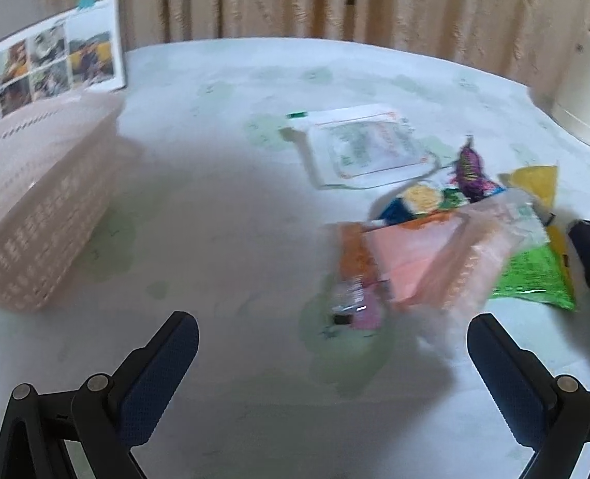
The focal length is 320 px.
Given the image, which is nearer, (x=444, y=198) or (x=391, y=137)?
(x=444, y=198)

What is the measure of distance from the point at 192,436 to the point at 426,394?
103mm

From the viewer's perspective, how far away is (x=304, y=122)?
238 mm

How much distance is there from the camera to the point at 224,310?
153 mm

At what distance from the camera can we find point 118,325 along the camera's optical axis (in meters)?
0.143

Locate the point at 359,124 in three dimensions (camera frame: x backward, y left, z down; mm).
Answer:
(-237, -50, -91)

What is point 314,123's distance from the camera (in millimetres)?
238

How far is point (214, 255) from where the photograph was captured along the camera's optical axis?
6.94 inches

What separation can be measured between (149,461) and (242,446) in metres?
0.043

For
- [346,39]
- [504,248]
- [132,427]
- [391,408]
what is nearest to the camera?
[132,427]

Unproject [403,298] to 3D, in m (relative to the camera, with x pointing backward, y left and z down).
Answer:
(-0.151, -0.054, 0.030)

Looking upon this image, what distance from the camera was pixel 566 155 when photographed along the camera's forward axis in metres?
0.288

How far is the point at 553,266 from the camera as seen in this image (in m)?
0.152

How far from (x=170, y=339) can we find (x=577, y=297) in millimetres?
236

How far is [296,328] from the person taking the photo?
147mm

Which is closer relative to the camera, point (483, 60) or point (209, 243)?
point (209, 243)

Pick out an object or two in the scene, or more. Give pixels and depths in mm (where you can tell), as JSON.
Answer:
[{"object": "white sachet", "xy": [367, 146], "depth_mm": 226}, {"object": "pink lattice basket", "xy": [20, 203]}, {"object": "wafer pack", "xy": [434, 259], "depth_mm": 150}, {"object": "photo card", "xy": [41, 68]}]

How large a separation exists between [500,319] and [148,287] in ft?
0.636
